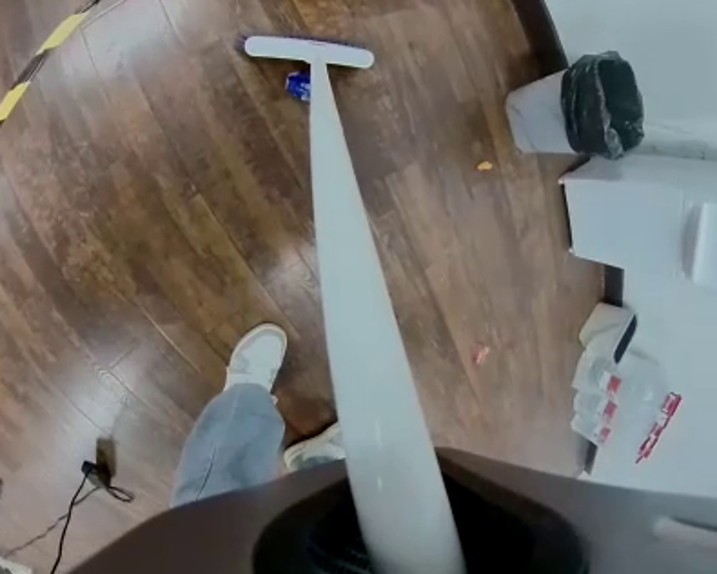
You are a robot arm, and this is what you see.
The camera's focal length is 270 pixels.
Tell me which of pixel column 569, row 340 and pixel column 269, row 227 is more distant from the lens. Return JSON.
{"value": "pixel column 569, row 340"}
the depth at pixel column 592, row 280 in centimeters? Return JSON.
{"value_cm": 95.1}
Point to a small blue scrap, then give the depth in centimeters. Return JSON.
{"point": [298, 86], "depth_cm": 47.9}
